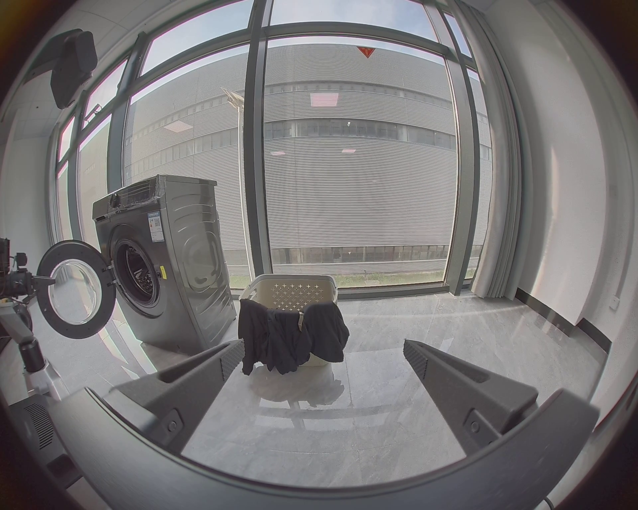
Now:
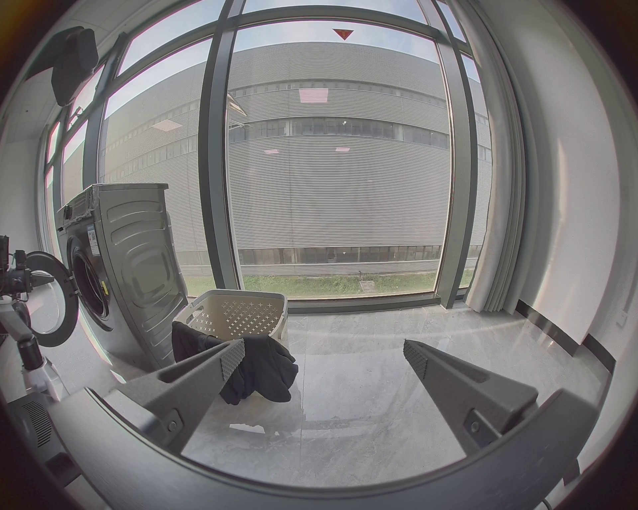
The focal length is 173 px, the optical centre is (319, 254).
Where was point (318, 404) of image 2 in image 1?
[360, 368]
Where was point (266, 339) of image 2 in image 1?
[332, 305]
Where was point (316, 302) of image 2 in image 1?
[343, 290]
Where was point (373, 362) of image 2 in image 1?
[399, 335]
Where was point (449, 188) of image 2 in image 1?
[455, 191]
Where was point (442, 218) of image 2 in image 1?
[450, 217]
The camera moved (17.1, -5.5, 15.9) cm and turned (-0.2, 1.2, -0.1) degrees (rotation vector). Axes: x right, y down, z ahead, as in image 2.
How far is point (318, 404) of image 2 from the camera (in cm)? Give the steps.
Same point in image 1: (360, 368)
Lens distortion: too large to triangulate
Depth ≈ 52.4 cm
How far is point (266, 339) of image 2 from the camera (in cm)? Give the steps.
Same point in image 1: (332, 305)
Lens distortion: too large to triangulate
Depth ≈ 42.0 cm
